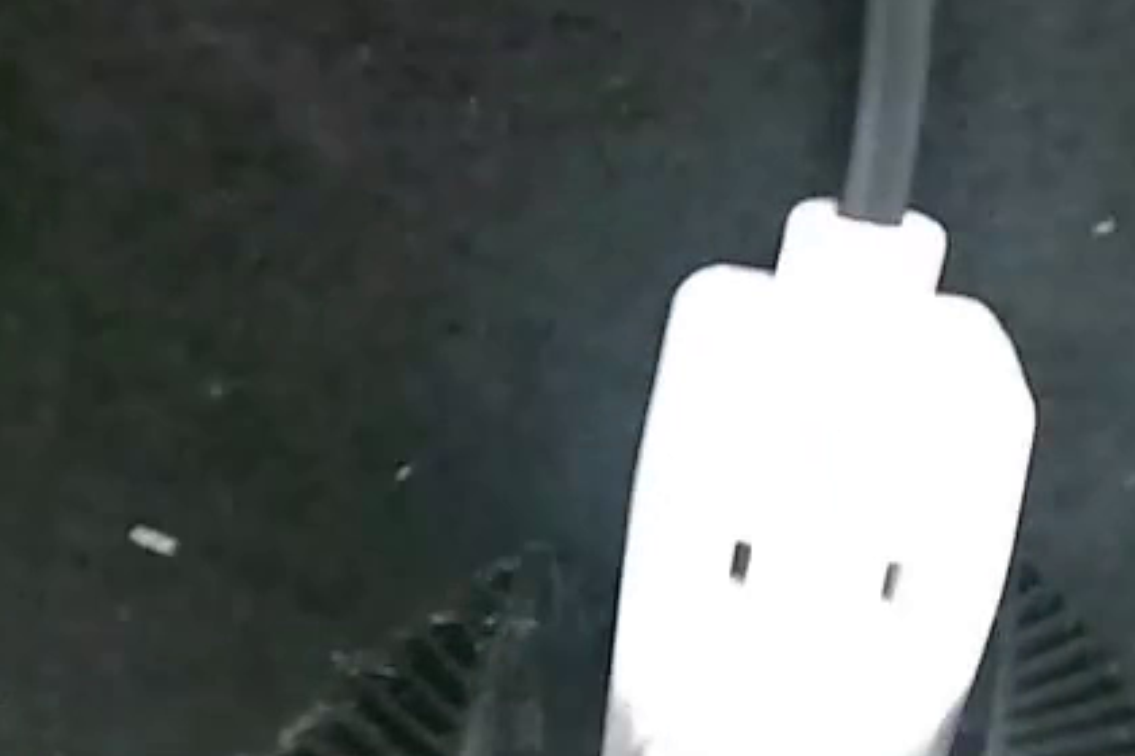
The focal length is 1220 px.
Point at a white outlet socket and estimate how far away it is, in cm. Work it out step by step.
Pixel: (814, 530)
Endpoints: (618, 618), (968, 688)
Size in pixels = √((968 - 618)² + (688 - 618)²) = 357 px
Actual size ≈ 3.0 cm
Depth = focal length · actual size / size in pixels = 1220 · 3.0 / 357 = 10.3 cm
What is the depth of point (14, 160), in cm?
10.5
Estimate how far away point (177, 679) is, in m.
0.128
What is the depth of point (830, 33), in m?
0.098
